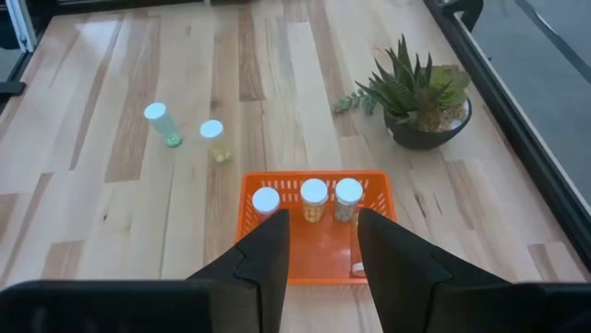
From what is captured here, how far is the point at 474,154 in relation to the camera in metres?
0.388

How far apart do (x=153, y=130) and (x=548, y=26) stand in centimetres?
245.0

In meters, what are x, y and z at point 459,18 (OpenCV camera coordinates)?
(0.287, -0.263, 0.521)

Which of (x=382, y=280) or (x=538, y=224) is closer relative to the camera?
(x=382, y=280)

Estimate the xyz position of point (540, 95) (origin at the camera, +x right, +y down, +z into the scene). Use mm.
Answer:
(1313, -387, 1591)

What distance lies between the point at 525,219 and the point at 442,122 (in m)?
0.147

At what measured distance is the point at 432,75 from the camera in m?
0.330

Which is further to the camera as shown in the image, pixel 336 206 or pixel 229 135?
pixel 229 135

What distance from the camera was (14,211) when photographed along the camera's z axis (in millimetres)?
365

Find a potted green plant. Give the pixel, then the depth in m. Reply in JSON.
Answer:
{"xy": [420, 92], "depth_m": 0.310}

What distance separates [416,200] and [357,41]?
304 mm

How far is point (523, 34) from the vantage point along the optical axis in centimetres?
187.1

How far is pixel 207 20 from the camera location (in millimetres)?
559

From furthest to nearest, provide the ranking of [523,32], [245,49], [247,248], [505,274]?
[523,32] > [245,49] > [505,274] > [247,248]

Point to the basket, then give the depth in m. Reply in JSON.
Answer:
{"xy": [318, 230], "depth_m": 0.339}

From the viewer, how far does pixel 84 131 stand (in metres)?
0.429

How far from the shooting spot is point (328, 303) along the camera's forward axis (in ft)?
0.989

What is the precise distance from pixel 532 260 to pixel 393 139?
203 millimetres

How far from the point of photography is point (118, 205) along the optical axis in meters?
0.365
